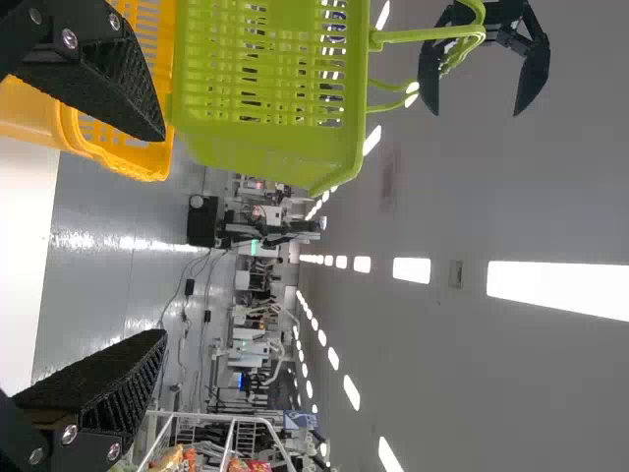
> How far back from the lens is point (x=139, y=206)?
about 113.3 inches
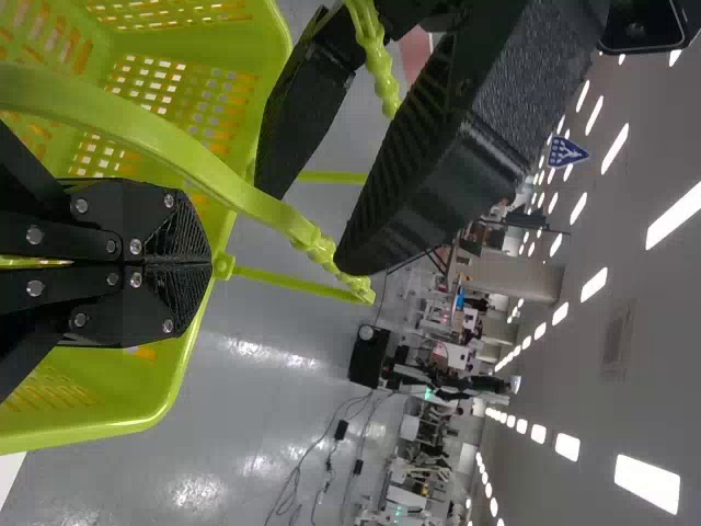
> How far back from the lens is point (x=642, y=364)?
about 162.5 inches
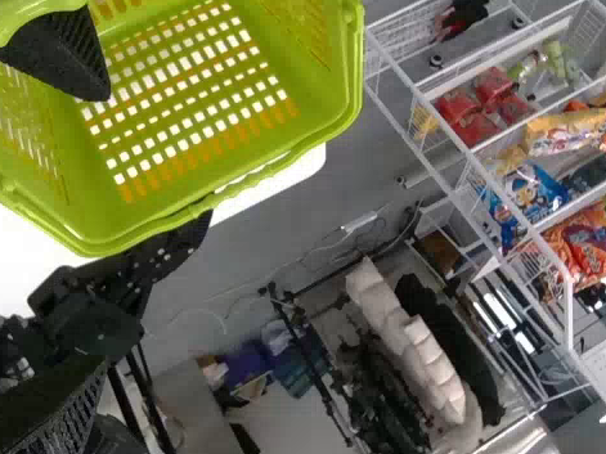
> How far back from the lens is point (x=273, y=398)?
about 189.1 inches
